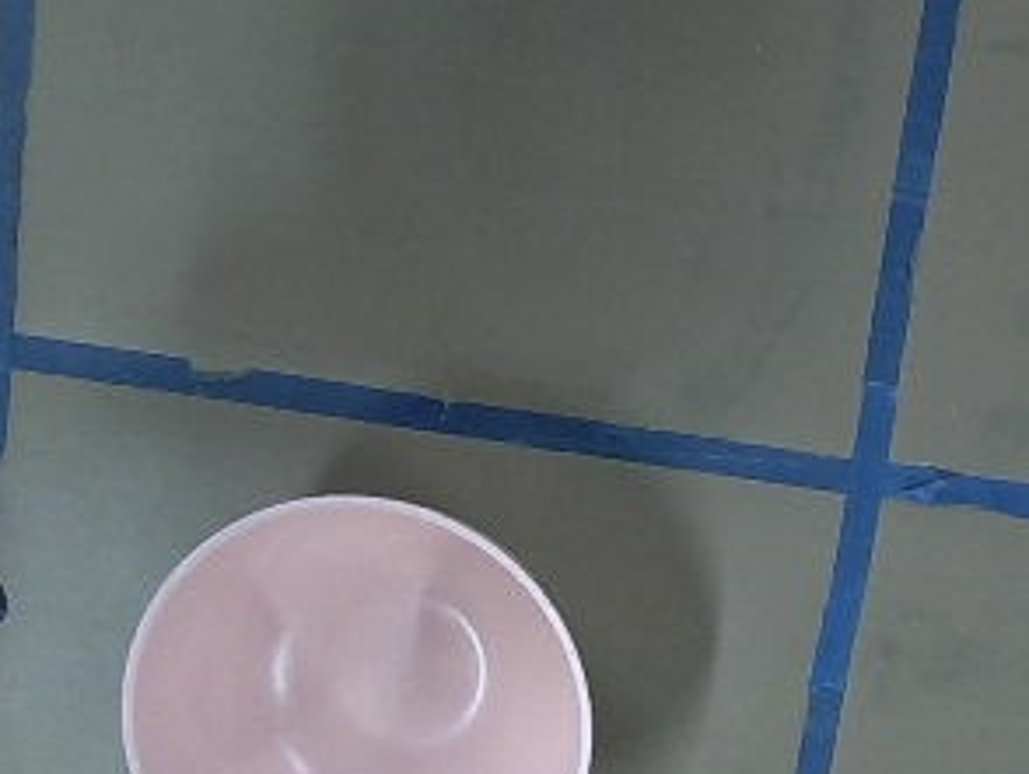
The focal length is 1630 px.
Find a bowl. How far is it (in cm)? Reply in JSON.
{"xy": [358, 726], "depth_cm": 46.7}
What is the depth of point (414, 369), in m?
0.446
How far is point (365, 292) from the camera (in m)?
0.441
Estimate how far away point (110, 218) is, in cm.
43.8
